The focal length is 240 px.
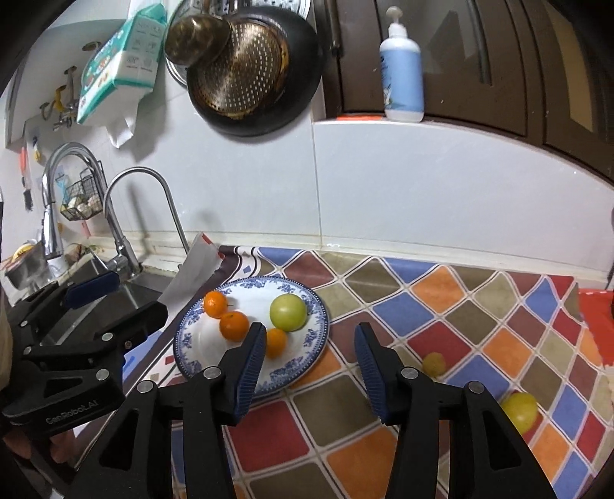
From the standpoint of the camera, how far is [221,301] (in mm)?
318

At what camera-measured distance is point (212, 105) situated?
0.268 meters

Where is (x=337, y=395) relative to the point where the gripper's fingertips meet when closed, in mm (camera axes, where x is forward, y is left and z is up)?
(91, -27, -102)

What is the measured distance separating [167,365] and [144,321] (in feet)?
0.693

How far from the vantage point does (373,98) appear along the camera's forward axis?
11.68 inches

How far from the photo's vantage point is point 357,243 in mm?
379

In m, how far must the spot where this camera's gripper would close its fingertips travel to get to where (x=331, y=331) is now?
0.178

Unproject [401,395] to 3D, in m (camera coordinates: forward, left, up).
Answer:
(0.069, -0.032, -0.046)

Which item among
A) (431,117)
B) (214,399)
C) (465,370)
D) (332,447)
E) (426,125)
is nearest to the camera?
(214,399)

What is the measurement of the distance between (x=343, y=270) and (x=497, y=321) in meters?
0.262

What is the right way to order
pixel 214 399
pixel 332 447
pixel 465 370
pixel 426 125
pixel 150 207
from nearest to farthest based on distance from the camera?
pixel 214 399 < pixel 332 447 < pixel 465 370 < pixel 426 125 < pixel 150 207

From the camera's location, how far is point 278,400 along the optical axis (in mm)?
219

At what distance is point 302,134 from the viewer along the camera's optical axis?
0.997 feet

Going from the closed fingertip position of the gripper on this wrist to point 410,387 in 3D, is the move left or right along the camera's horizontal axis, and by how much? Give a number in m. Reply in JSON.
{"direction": "right", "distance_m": 0.033}

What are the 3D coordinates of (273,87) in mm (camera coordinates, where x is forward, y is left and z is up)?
(237, 47, 225)

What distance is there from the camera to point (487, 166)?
24.3 cm

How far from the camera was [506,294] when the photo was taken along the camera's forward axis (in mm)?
283

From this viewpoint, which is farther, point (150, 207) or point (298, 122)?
point (150, 207)

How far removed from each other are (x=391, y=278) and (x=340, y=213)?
0.127 meters

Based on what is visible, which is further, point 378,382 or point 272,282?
point 272,282

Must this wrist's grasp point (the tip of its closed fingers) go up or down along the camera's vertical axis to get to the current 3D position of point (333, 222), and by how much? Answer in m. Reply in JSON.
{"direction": "up", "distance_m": 0.102}

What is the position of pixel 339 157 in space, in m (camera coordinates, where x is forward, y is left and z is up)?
(0.311, -0.041, 0.151)

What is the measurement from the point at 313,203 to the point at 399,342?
9.48 inches

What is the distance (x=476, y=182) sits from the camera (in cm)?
26.2

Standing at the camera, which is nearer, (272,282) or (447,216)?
(447,216)

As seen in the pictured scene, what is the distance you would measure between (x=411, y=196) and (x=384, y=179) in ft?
0.154

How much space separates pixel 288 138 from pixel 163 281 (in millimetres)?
399
